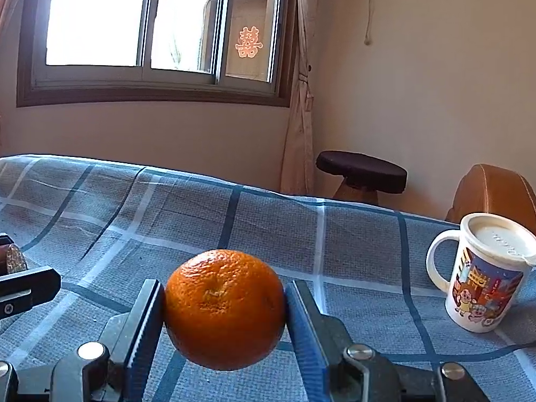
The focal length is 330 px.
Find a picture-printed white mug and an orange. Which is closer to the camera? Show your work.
Picture-printed white mug: at (498, 250), depth ≈ 21.4 cm
Orange: at (225, 296), depth ≈ 10.5 cm
Comparison: 10.5 < 21.4
Closer to the camera: orange
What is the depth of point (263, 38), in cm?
210.7
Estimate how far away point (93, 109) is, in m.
1.254
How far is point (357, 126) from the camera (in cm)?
229.2
